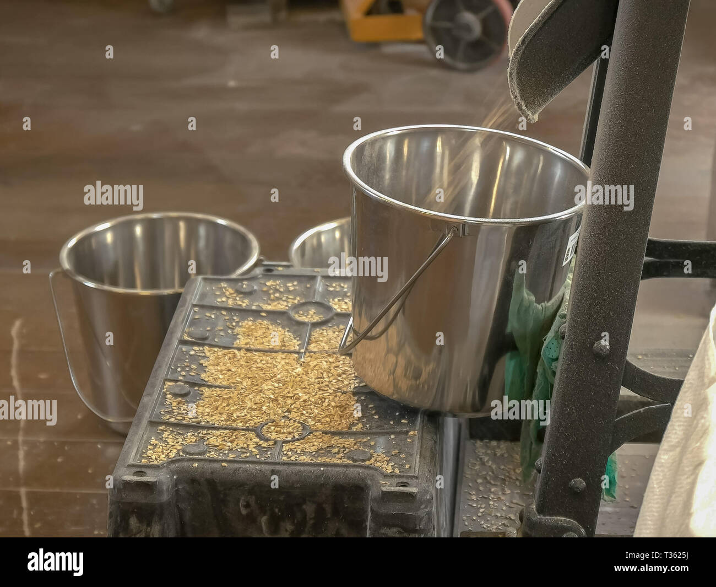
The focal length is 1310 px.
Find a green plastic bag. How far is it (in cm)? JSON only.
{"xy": [539, 365], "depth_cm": 148.9}
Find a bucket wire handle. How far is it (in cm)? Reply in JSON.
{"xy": [69, 363], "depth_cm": 195.5}
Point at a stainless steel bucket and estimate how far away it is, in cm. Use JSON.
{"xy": [453, 256], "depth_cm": 142.3}
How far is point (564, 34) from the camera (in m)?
1.310
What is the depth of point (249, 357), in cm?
163.3
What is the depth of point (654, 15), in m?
1.245
